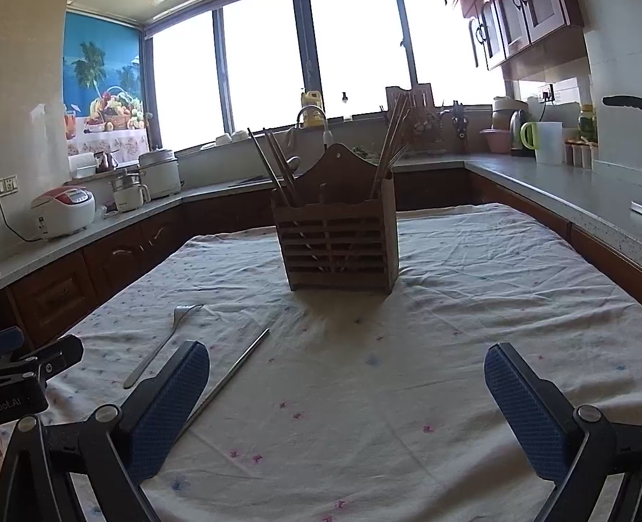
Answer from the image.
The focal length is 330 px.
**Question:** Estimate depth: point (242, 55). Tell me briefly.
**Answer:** Point (242, 55) has a depth from the camera of 203.0 centimeters.

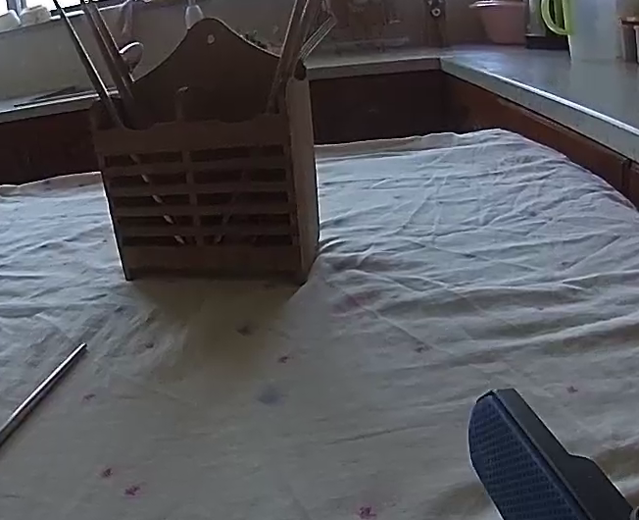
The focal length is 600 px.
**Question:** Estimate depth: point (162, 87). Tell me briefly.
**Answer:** Point (162, 87) has a depth from the camera of 44.6 centimeters.

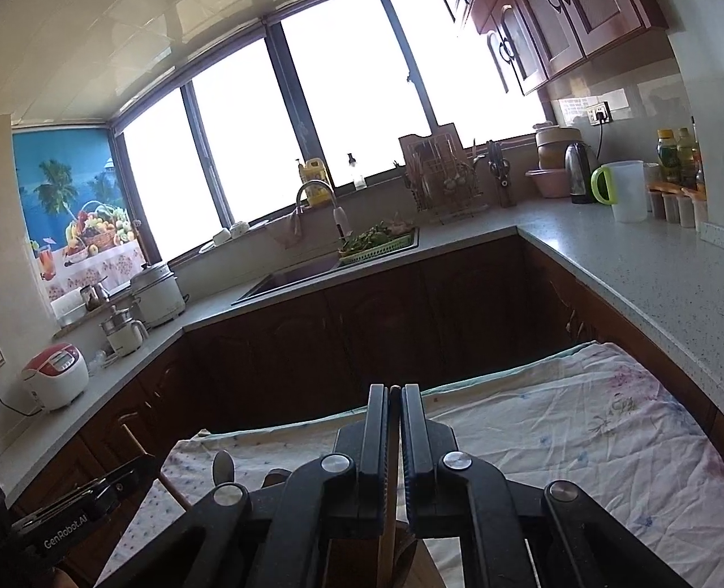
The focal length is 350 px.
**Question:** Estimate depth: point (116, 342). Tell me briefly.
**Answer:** Point (116, 342) has a depth from the camera of 128.6 centimeters.

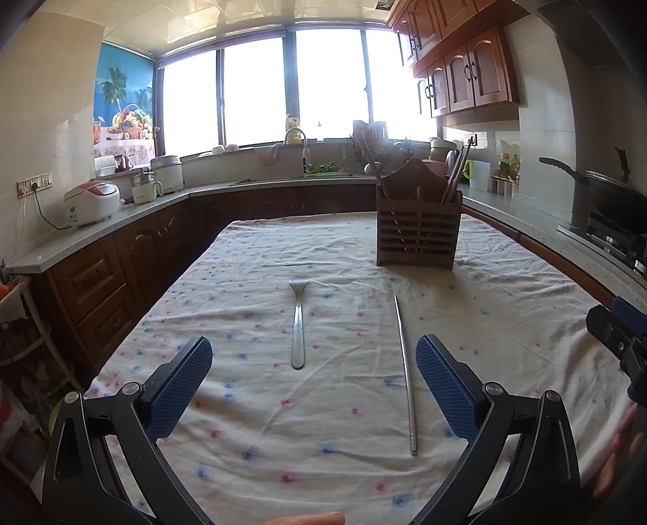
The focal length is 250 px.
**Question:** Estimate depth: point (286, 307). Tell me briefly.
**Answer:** Point (286, 307) has a depth from the camera of 32.0 centimeters.

